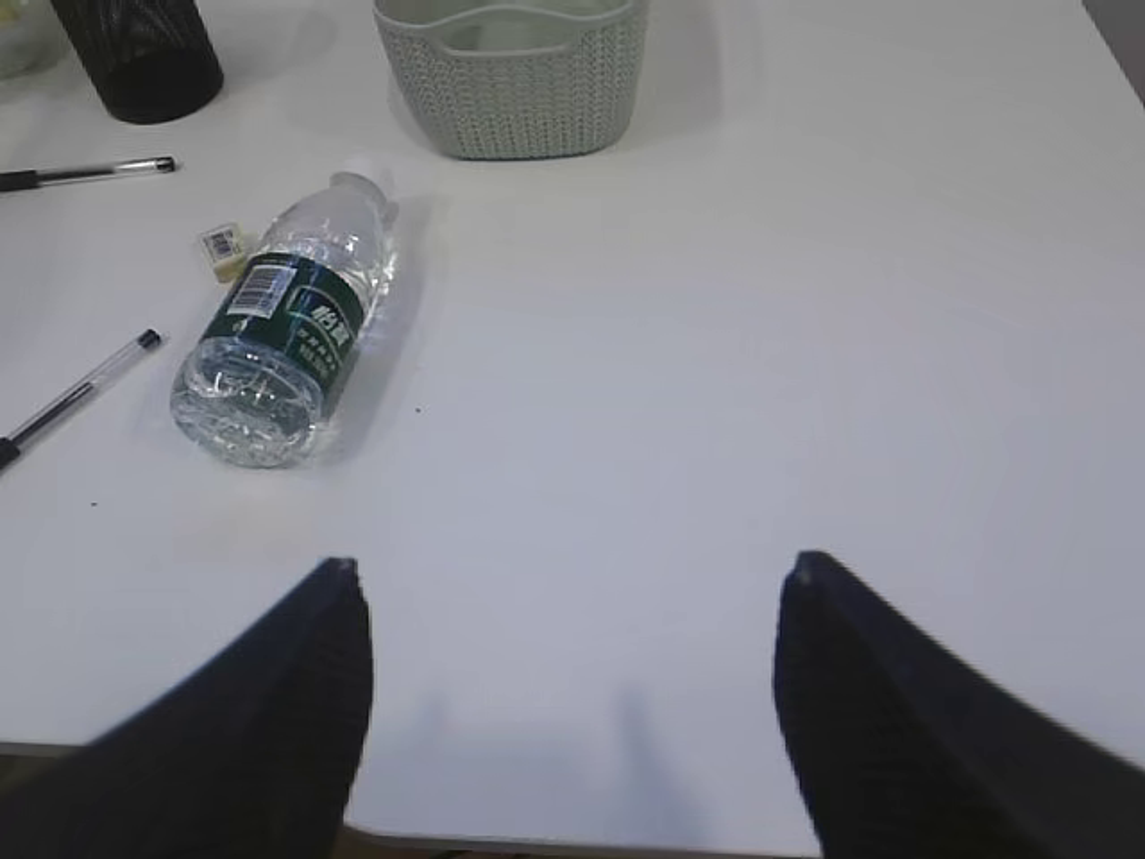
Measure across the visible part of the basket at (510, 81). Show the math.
True size ≈ 13.8 cm
Edge pixels: (394, 80), (637, 80)
Size in pixels = 637 − 394 = 243 px
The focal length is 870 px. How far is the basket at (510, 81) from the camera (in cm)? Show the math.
Distance = focal length × true size ÷ size in pixels = 870 × 13.8 ÷ 243 = 49.4 cm
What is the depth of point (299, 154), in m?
0.550
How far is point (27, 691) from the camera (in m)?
0.346
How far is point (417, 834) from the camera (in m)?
0.306
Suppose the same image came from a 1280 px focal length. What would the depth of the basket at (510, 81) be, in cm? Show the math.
Distance = focal length × true size ÷ size in pixels = 1280 × 13.8 ÷ 243 = 72.7 cm
